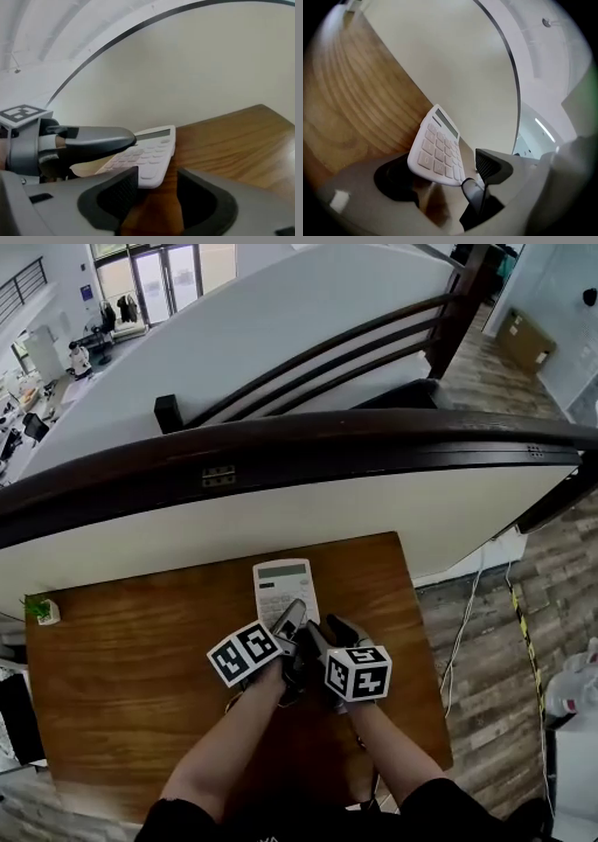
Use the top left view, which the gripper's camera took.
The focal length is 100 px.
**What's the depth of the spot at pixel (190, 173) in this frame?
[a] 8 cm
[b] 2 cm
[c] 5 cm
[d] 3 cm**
a

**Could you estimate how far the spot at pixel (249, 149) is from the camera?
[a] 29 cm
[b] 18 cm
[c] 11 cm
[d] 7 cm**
c

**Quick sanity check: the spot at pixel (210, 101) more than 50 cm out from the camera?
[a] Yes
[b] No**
b

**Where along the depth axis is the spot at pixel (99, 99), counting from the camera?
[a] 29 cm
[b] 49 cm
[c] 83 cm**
a

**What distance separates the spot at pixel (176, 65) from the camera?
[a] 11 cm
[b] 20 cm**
b

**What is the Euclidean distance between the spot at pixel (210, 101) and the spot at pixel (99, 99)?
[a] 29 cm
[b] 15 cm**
a

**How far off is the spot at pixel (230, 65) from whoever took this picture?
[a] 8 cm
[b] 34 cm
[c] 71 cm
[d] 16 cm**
d

